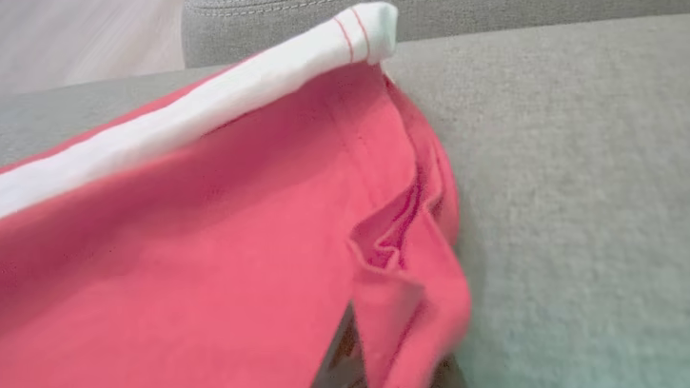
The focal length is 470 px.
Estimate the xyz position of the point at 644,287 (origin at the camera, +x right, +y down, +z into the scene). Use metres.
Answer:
(0.060, 0.018, 0.088)

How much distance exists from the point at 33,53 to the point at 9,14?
0.39 m

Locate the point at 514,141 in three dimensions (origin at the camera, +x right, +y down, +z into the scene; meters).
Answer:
(0.046, -0.014, 0.128)

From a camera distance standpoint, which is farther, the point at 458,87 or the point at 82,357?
the point at 458,87

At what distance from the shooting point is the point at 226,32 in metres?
0.37

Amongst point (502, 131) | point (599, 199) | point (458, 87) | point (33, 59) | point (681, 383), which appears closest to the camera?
point (681, 383)

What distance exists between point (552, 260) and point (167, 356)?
0.293 feet

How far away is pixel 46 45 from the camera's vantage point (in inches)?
52.20

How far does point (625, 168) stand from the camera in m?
0.11

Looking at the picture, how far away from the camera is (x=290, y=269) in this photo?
11.4cm

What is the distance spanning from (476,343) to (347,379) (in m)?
0.03

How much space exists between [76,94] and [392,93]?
19.2 cm

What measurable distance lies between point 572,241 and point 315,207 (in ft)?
0.21

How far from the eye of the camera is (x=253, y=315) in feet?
0.35

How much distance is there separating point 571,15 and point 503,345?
26.2cm

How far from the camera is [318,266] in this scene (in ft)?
0.36

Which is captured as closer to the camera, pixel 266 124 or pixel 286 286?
pixel 286 286

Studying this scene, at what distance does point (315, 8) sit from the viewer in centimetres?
33.9

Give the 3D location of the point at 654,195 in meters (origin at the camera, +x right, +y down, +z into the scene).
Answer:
(0.071, 0.000, 0.103)

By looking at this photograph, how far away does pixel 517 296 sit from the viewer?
94mm

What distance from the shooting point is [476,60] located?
0.16m

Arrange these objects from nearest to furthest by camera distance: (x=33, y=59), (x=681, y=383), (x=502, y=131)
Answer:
(x=681, y=383), (x=502, y=131), (x=33, y=59)

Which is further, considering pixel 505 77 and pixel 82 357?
pixel 505 77
